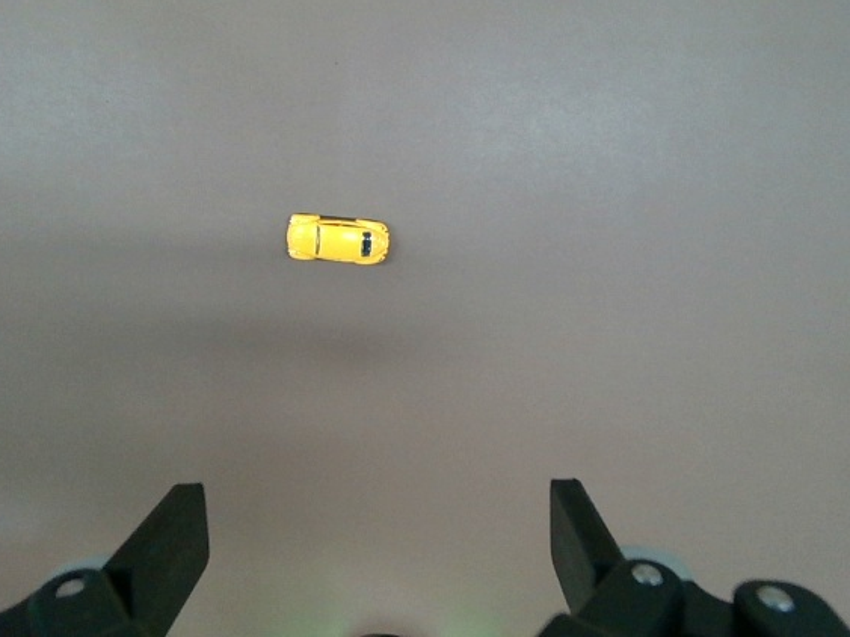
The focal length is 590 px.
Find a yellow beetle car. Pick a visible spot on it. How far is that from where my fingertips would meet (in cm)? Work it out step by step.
Where the fingertips would meet: at (380, 489), depth: about 16.4 cm
Yellow beetle car: at (316, 236), depth: about 58.2 cm
Ahead = object depth - fingertip depth = 58.2 - 16.4 = 41.8 cm
Right of the fingertips: about -9.1 cm
Down from the fingertips: about -10.0 cm
Distance = sqrt(ahead^2 + right^2 + down^2) = sqrt(41.8^2 + (-9.1)^2 + (-10.0)^2) = 43.9 cm
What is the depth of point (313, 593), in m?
0.706
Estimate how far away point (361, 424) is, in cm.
66.1
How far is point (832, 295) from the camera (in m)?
0.600
